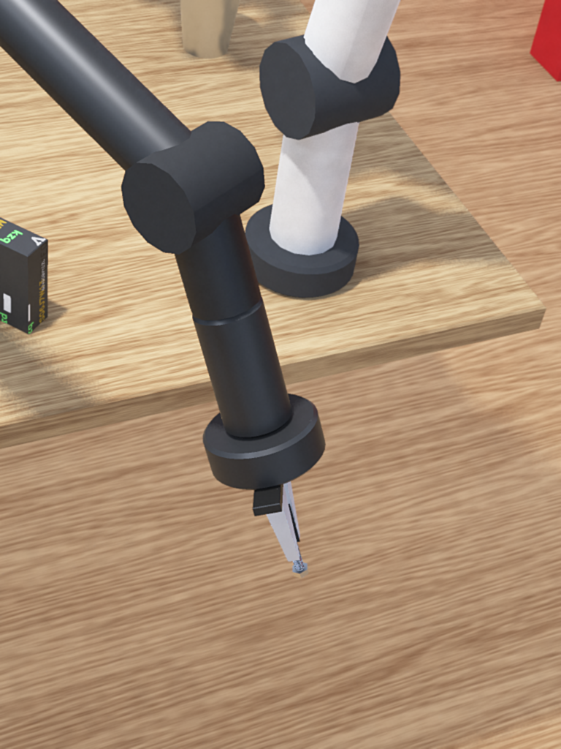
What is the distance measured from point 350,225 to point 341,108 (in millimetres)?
176

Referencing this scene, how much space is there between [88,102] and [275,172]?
2.068 ft

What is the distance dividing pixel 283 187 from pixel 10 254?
24.1 centimetres

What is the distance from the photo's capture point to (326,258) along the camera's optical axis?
3.876 ft

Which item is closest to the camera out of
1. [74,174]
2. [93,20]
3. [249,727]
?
[74,174]

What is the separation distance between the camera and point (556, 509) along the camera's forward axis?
2156mm

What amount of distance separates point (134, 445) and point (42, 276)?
1.066m

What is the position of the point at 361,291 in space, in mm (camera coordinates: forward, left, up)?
(1210, -74, 75)

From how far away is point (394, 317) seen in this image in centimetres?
119.0

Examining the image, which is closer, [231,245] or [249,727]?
[231,245]

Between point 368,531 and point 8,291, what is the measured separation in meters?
1.089

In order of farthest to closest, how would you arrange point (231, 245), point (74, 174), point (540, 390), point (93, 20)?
1. point (540, 390)
2. point (93, 20)
3. point (74, 174)
4. point (231, 245)

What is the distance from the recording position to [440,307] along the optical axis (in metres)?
1.207

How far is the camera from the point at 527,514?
2.141 metres

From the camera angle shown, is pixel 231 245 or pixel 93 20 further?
pixel 93 20

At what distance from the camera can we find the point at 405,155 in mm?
1372

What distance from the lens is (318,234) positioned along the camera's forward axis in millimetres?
1168

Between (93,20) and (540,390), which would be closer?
(93,20)

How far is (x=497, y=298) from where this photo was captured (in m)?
1.227

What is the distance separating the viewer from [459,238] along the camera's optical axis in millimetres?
1284

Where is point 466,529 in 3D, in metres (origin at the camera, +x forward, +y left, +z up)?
(2.103, -0.293, -0.243)

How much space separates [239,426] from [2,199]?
56.8 cm

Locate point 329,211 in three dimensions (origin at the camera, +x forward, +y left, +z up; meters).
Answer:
(1.154, -0.042, 0.140)
